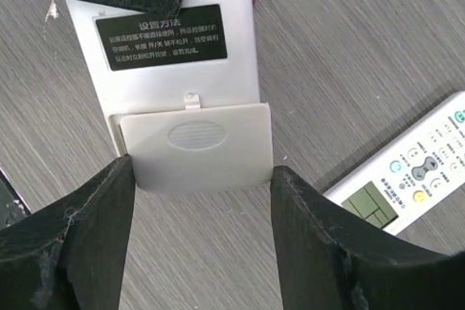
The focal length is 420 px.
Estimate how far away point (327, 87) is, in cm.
29.3
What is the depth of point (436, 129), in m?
0.271
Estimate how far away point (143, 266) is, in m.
0.297
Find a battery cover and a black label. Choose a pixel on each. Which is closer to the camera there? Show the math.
Battery cover: at (195, 143), depth ≈ 14.3 cm
Black label: at (162, 37), depth ≈ 12.1 cm
Compare the depths: 12.1 < 14.3
Closer to the camera: black label
